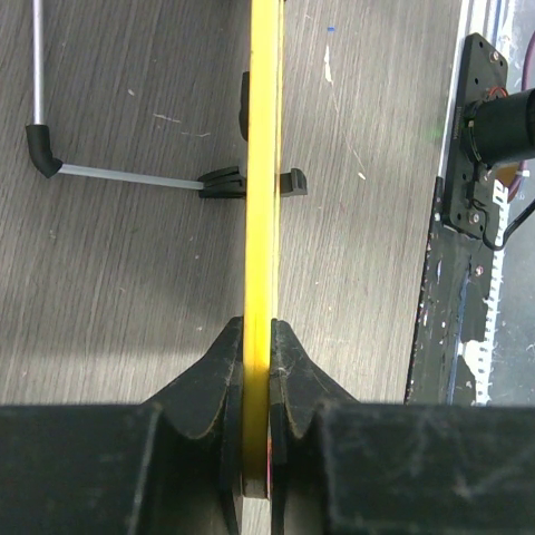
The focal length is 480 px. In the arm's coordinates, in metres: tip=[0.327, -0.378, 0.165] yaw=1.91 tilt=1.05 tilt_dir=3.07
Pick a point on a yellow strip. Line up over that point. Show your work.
Yellow strip: at (254, 383)
Spot straight below the gripper: (111, 314)
Offset right in the image ≈ -0.032 m, after correcting for the viewing angle (in raw pixels, the point is right of the landing spot)
Offset up in the image ≈ -0.007 m
Image right, in the arm's axes = (cos(yaw), sin(yaw)) = (cos(1.91), sin(1.91)) = (-0.333, 0.943)
Image up, in the arm's axes = (-sin(yaw), cos(yaw)) = (-0.943, -0.333)
Move = offset right · image right + offset up · image up = -0.032 · (-0.333, 0.943) + (-0.007) · (-0.943, -0.333) = (0.017, -0.028) m
Target = tip + move = (0.327, -0.378) + (0.017, -0.028) = (0.344, -0.406) m
Distance to move = √(0.017² + (-0.028)²) = 0.033 m
Lined up to begin with (within 0.02 m)? 0.033 ≥ 0.02, so no
